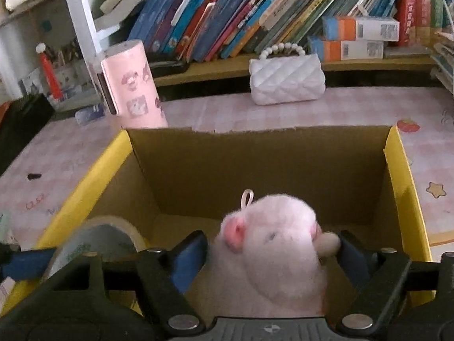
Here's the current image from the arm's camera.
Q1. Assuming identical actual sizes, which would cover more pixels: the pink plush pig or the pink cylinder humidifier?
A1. the pink plush pig

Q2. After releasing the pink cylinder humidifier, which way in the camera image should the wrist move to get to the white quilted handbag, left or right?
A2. right

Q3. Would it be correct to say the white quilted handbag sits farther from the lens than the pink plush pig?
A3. yes

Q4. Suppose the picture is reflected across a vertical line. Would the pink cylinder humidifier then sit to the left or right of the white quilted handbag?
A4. right

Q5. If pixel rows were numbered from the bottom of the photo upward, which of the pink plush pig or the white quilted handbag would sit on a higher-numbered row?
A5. the white quilted handbag

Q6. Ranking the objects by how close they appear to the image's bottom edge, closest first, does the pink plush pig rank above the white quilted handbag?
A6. yes

